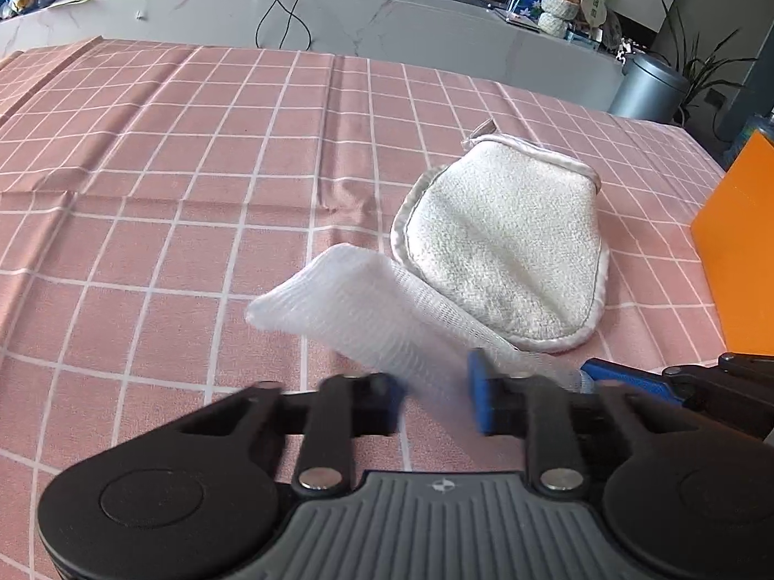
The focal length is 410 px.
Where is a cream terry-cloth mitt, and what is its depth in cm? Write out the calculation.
Position in the image: (500, 230)
Edges: (428, 170), (604, 292)
Size in the image = √((604 - 428)² + (292 - 170)²) = 214 px
True size ≈ 13.2 cm
Depth = focal length · true size / size in the image = 410 · 13.2 / 214 = 25.3 cm
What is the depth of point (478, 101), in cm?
38.9
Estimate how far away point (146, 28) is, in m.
0.958
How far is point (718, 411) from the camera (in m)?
0.123
